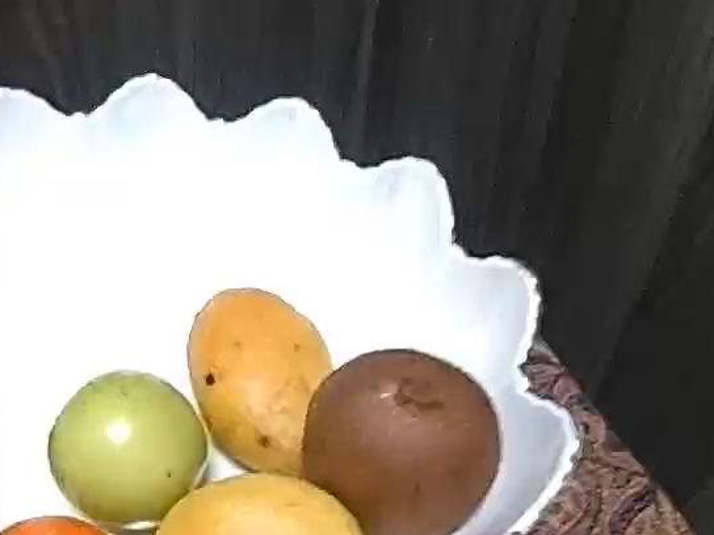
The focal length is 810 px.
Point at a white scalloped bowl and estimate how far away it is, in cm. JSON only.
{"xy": [141, 118], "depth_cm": 32.2}
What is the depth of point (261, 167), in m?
0.317
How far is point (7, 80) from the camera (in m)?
0.433
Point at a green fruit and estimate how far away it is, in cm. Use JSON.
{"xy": [127, 449], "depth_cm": 22.5}
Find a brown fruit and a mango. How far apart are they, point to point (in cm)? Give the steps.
Brown fruit: pixel (403, 449), depth ≈ 20.1 cm
Mango: pixel (259, 376), depth ≈ 25.7 cm
Offset across the image ≈ 4.2 cm
Depth offset = 25.7 - 20.1 = 5.6 cm
Straight-line distance = √(offset across the image² + depth offset²) = √(4.2² + 5.6²) = 7.0 cm
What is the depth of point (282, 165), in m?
0.316
